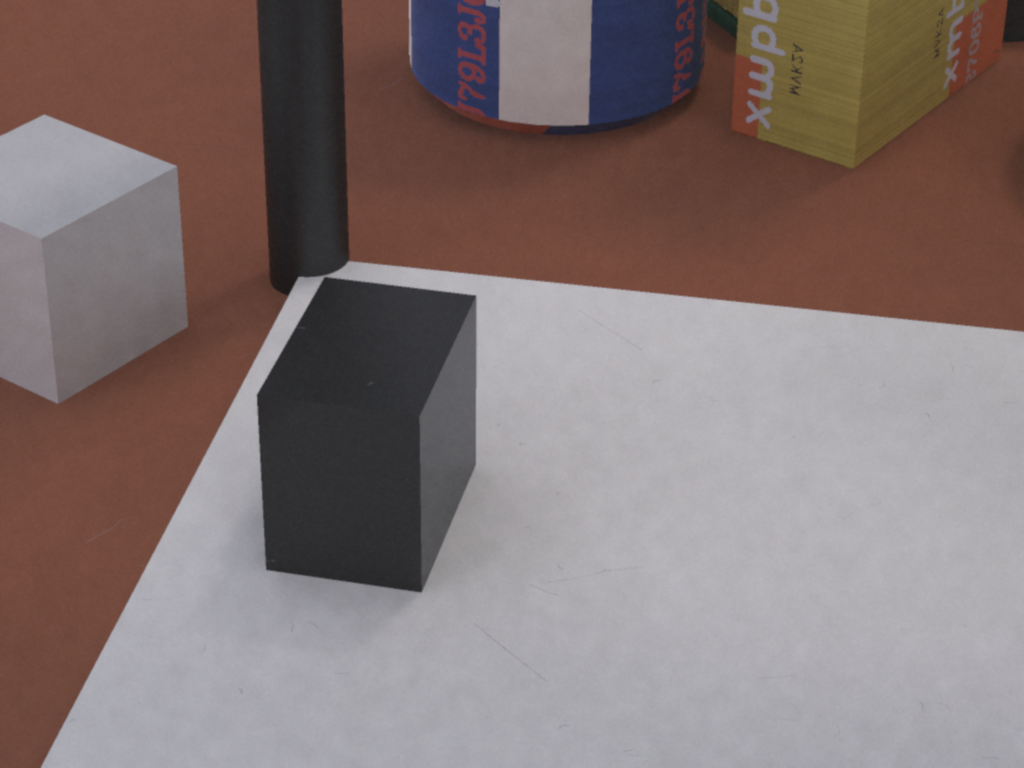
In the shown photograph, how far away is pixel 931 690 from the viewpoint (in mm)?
511

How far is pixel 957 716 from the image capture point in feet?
1.66

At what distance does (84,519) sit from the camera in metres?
0.57

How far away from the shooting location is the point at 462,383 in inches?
21.69

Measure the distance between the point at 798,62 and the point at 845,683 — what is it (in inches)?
9.65

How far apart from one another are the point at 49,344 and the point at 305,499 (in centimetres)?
10.1

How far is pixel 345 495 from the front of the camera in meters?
0.53

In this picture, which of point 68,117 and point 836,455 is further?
point 68,117

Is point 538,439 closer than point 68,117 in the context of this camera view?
Yes

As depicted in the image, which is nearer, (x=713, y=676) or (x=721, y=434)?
(x=713, y=676)

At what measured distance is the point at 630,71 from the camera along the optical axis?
0.72 metres

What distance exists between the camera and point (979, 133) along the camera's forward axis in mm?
733

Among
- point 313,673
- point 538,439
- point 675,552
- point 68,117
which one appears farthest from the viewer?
point 68,117

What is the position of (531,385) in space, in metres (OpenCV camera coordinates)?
(0.005, 0.000, 0.606)

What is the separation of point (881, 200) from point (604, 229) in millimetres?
78

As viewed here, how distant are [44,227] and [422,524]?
0.412 ft

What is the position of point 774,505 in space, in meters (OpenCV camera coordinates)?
(0.058, 0.027, 0.565)

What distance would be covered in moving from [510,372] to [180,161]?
151mm

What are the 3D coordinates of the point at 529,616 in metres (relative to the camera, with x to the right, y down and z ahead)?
(0.004, 0.048, 0.531)

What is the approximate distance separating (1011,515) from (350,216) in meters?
0.21

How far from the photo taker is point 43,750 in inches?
19.81

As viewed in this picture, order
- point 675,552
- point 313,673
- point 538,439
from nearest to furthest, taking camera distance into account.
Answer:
point 313,673 < point 675,552 < point 538,439

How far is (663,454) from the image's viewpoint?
582mm
